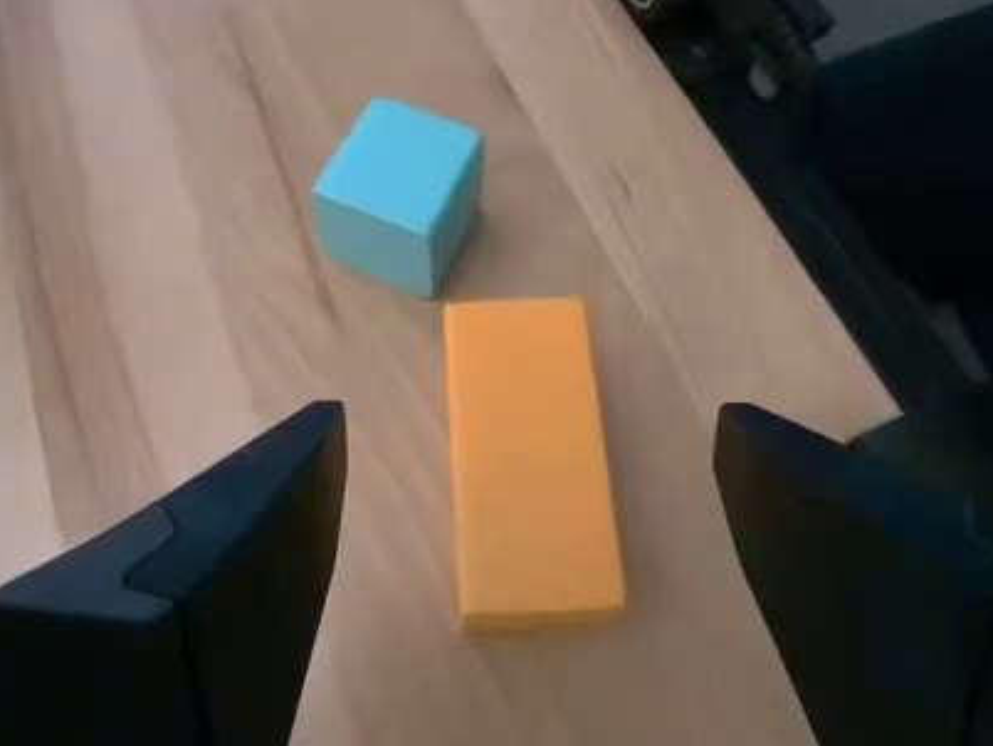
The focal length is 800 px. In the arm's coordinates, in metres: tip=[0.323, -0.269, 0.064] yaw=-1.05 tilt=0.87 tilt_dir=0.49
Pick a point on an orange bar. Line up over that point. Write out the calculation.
Orange bar: pixel (539, 574)
Spot straight below the gripper: (504, 523)
Gap right in the image ≈ 0.007 m
Gap up in the image ≈ -0.008 m
Image right, in the arm's axes = (cos(yaw), sin(yaw)) = (cos(-1.05), sin(-1.05)) = (0.498, -0.867)
Image up, in the arm's axes = (-sin(yaw), cos(yaw)) = (0.867, 0.498)
Move = gap right * image right + gap up * image up = 0.007 * (0.498, -0.867) + (-0.008) * (0.867, 0.498) = (-0.003, -0.010) m
Target = tip + move = (0.323, -0.269) + (-0.003, -0.010) = (0.320, -0.279) m
Length of the move = sqrt((-0.003)^2 + (-0.010)^2) = 0.010 m
Lined up before moving (within 0.02 m)? 0.010 < 0.02, so yes
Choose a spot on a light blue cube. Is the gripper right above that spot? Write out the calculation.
Light blue cube: pixel (396, 191)
Spot straight below the gripper: (504, 523)
Gap right in the image ≈ -0.021 m
Gap up in the image ≈ 0.071 m
Image right, in the arm's axes = (cos(yaw), sin(yaw)) = (cos(-1.05), sin(-1.05)) = (0.498, -0.867)
Image up, in the arm's axes = (-sin(yaw), cos(yaw)) = (0.867, 0.498)
Move = gap right * image right + gap up * image up = -0.021 * (0.498, -0.867) + 0.071 * (0.867, 0.498) = (0.051, 0.054) m
Target = tip + move = (0.323, -0.269) + (0.051, 0.054) = (0.374, -0.215) m
Length of the move = sqrt(0.051^2 + 0.054^2) = 0.074 m
Lined up (within 0.02 m)? 0.074 >= 0.02, so no
